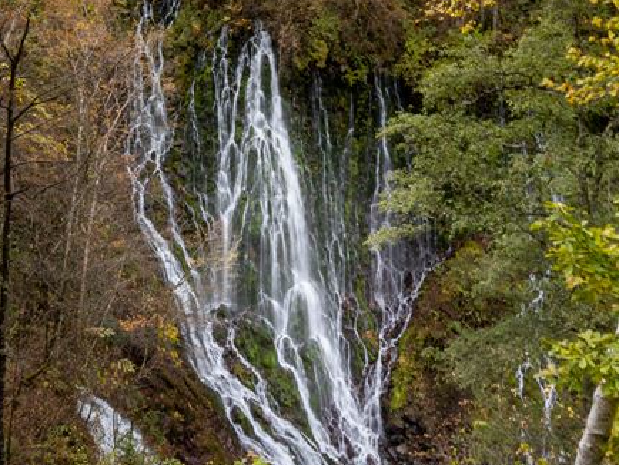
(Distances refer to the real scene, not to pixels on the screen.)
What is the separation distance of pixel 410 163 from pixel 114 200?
26.8 ft

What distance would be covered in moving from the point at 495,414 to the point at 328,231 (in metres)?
6.05

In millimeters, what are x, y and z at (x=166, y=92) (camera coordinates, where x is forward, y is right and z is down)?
(15569, -3672, -3603)

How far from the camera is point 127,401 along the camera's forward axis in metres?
11.6

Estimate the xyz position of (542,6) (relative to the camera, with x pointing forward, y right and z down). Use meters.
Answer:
(13.49, 4.58, -4.66)

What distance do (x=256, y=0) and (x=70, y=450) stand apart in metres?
12.2

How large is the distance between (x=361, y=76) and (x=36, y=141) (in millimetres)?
9781

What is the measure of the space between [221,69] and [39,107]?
7.97 m

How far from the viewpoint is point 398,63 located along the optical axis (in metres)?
17.1

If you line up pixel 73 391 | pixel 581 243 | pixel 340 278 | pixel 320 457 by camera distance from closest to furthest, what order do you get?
pixel 581 243, pixel 73 391, pixel 320 457, pixel 340 278

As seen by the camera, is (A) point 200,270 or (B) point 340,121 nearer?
(A) point 200,270

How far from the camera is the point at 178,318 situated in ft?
42.4

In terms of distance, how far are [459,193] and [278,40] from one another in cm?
638

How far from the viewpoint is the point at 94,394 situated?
10914 millimetres

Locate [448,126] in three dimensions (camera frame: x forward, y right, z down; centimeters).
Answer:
(1195, 237, -198)

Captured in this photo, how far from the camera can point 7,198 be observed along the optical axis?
518cm

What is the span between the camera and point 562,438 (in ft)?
32.3

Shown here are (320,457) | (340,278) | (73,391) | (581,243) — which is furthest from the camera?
(340,278)

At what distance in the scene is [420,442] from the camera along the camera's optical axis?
551 inches

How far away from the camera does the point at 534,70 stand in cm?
1100

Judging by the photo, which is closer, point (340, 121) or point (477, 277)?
point (477, 277)

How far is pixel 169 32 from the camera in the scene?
1622 cm
